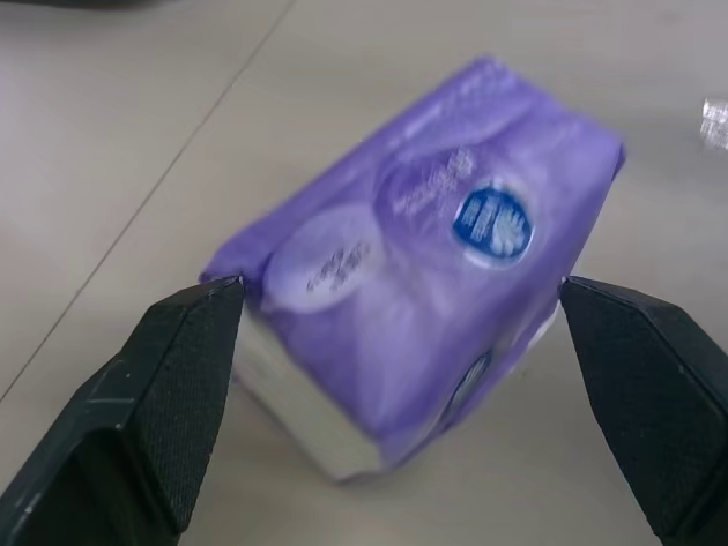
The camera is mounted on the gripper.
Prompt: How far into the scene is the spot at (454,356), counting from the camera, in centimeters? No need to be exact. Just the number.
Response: 10

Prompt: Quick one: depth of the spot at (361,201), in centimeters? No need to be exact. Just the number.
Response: 11

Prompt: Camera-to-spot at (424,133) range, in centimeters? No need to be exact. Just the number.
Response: 12

